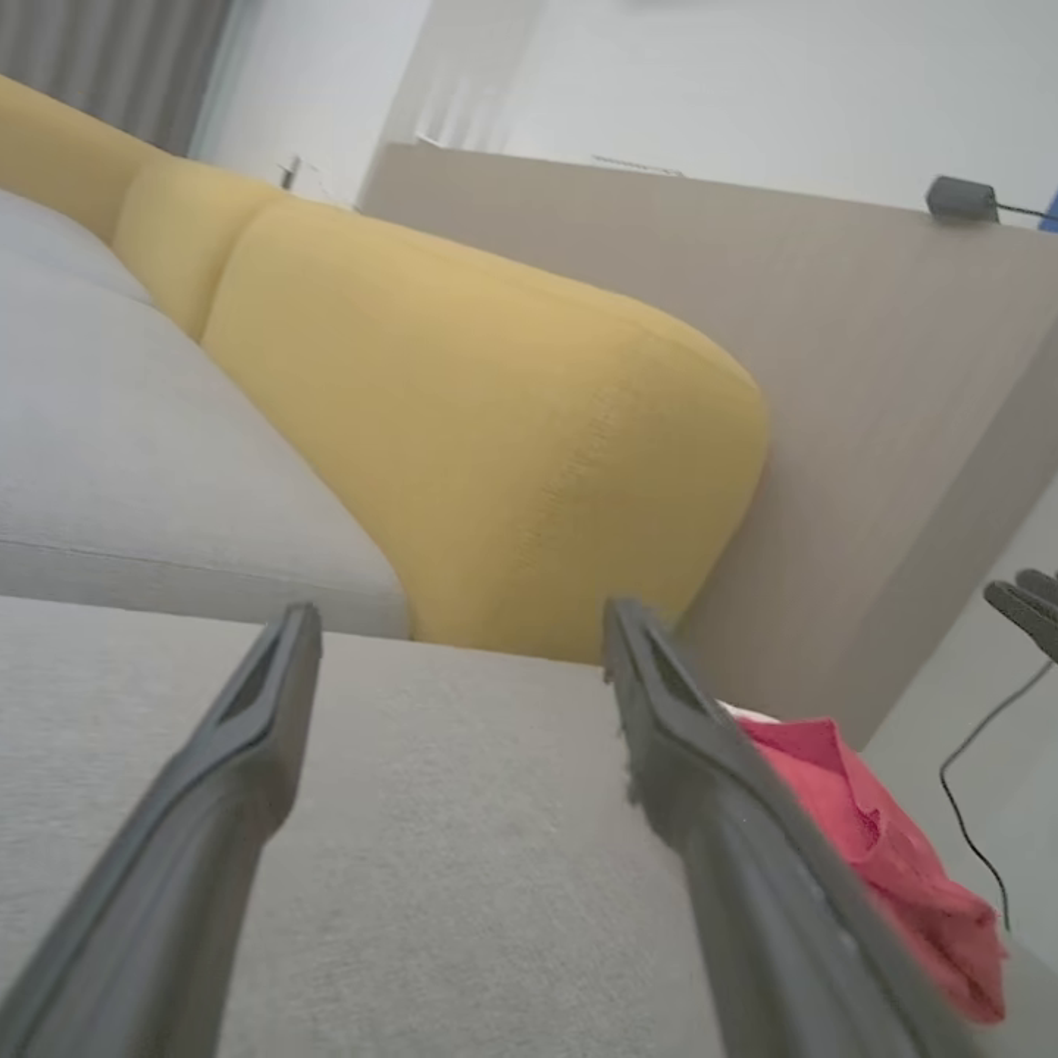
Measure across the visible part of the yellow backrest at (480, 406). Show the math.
True size ≈ 41.3 cm
Edge pixels: (413, 621), (524, 266)
Size in the image = √((524 - 413)² + (621 - 266)²) = 372 px
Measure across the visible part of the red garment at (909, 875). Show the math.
True size ≈ 15.9 cm
Edge pixels: (790, 723), (1001, 993)
Size in the image = √((1001 - 790)² + (993 - 723)²) = 343 px
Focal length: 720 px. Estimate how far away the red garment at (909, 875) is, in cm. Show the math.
Distance = focal length × true size / size in the image = 720 × 15.9 / 343 = 33.4 cm
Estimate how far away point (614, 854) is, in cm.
35.0
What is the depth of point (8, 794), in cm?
23.5
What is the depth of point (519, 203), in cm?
126.5
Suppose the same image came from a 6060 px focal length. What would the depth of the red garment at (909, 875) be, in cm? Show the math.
Distance = focal length × true size / size in the image = 6060 × 15.9 / 343 = 280.9 cm
